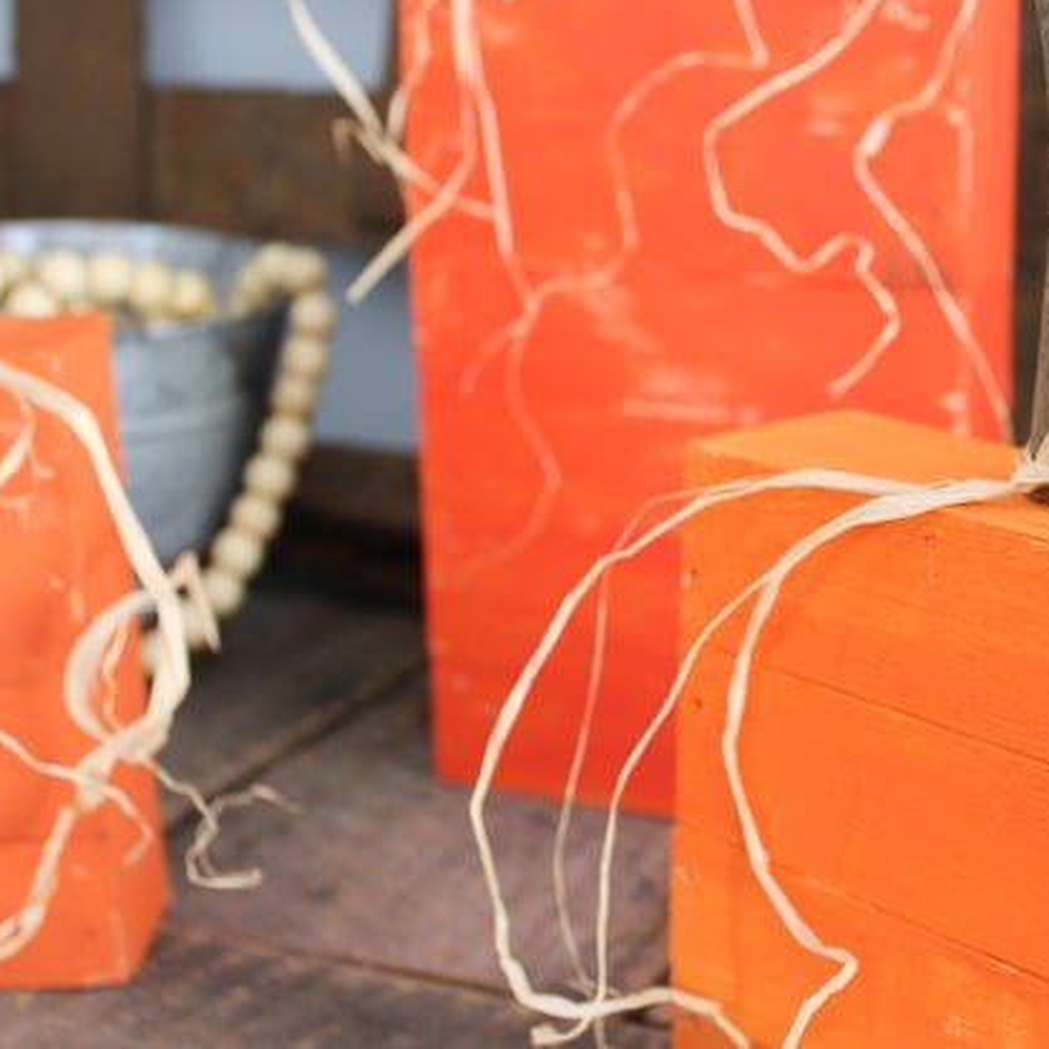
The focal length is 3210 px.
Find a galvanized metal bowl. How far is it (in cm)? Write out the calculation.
Pixel: (174, 373)
Edges: (109, 222), (220, 524)
Size in the image = sqrt((220 - 109)^2 + (524 - 222)^2) = 322 px
True size ≈ 8.5 cm
Distance from the camera = focal length * true size / size in the image = 3210 * 8.5 / 322 = 84.7 cm
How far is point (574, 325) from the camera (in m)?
0.77
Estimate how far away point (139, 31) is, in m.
0.99
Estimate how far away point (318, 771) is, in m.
0.81
